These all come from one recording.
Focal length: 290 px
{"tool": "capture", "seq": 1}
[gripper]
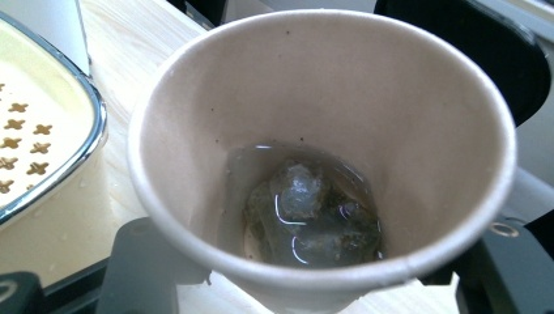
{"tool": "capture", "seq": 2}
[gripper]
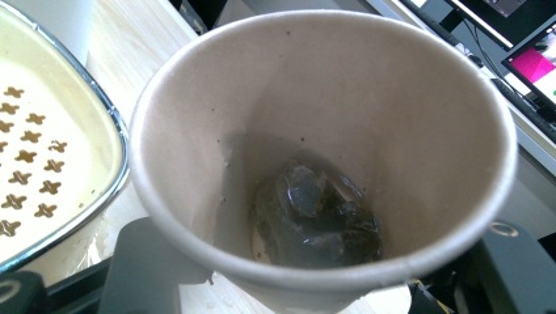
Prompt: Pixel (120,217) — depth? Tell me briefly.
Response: About 22.4 centimetres from the camera.

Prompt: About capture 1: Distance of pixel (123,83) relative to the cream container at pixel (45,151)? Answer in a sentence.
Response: The distance is about 21.2 centimetres.

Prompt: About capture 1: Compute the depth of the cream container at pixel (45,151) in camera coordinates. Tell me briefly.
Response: Roughly 12.3 centimetres.

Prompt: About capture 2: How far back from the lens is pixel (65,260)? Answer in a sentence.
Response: It's roughly 10.2 centimetres from the lens.

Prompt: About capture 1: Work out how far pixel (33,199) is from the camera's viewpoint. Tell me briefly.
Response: Roughly 8.3 centimetres.

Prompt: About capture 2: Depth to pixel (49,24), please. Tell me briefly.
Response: Roughly 19.9 centimetres.

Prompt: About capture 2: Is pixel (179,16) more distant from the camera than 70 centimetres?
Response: No

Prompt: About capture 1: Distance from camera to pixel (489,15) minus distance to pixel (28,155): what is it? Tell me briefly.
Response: 37.0 centimetres more distance.

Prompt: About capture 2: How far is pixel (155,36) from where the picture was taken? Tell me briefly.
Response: Estimated at 38.9 centimetres.

